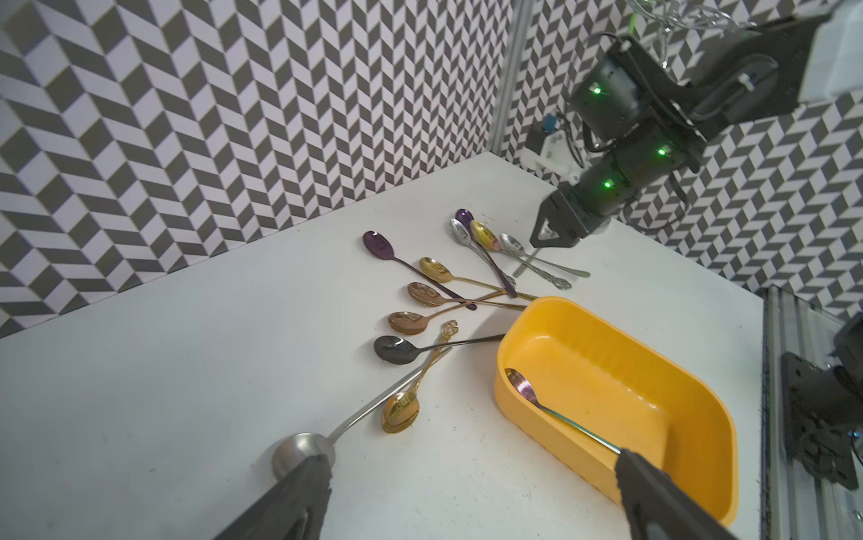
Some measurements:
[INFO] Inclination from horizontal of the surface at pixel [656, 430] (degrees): 4°
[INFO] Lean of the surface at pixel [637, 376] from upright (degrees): 10°
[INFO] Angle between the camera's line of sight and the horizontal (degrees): 41°
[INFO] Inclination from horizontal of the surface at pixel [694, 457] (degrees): 77°
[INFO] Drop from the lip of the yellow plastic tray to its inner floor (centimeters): 6.1 centimetres
